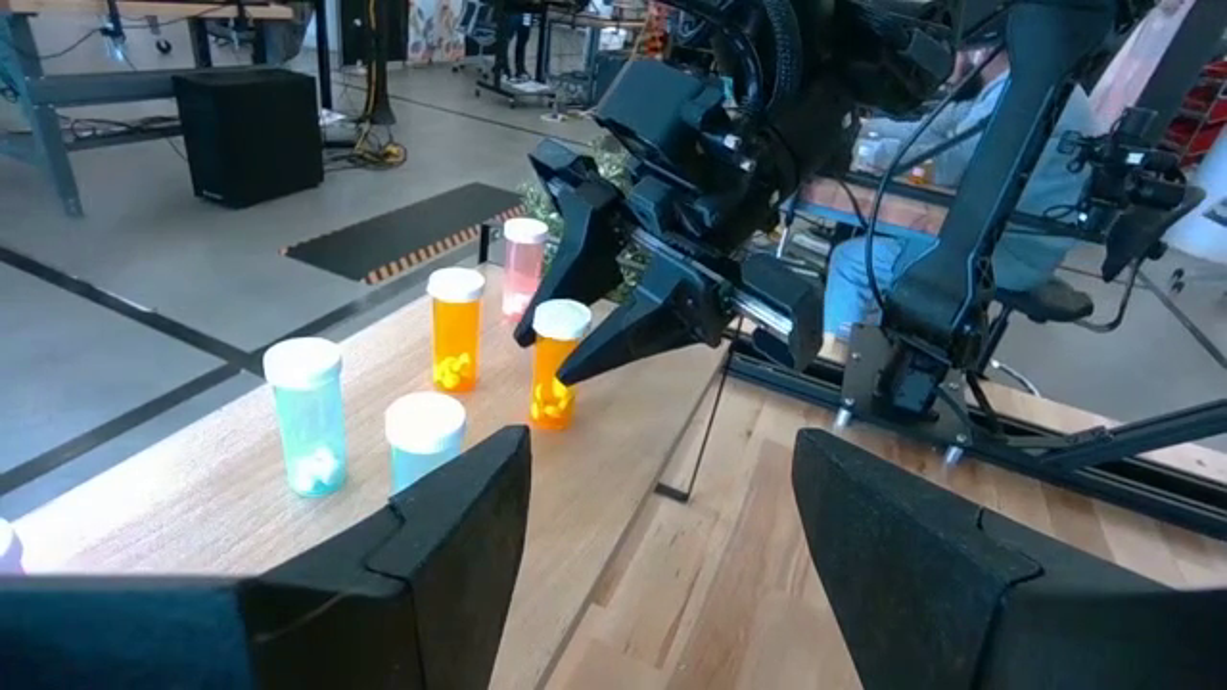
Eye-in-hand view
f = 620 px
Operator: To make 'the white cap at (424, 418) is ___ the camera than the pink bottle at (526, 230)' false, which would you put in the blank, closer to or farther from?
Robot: farther from
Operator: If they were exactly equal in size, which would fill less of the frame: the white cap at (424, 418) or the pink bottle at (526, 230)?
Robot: the pink bottle
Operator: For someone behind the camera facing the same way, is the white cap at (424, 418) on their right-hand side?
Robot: no
